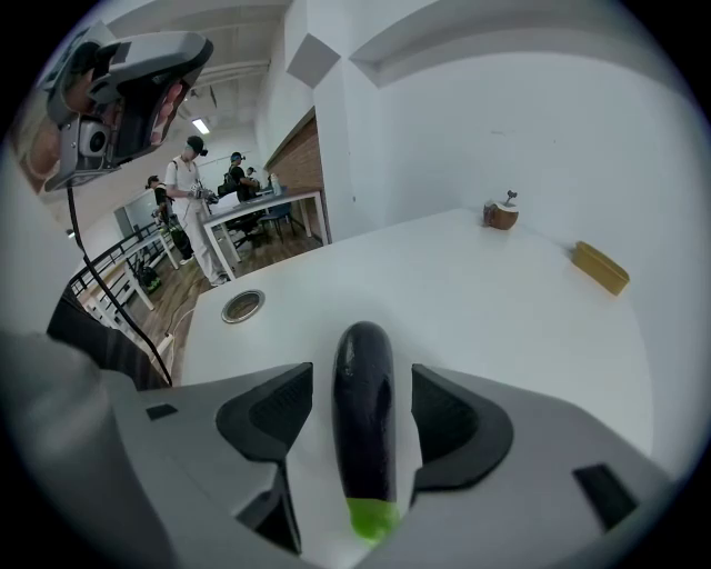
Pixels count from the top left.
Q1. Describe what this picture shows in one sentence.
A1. A gripper's two jaws are around a dark purple eggplant with a green end over a white table, with a few small objects on the table and people standing in the room behind.

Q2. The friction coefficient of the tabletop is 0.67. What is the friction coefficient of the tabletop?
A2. It is 0.67.

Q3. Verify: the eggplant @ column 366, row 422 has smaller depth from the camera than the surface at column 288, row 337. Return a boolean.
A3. true

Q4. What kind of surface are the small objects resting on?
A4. They are on a smooth white tabletop.

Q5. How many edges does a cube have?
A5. Twelve edges.

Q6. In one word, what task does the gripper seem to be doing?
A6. Grasping

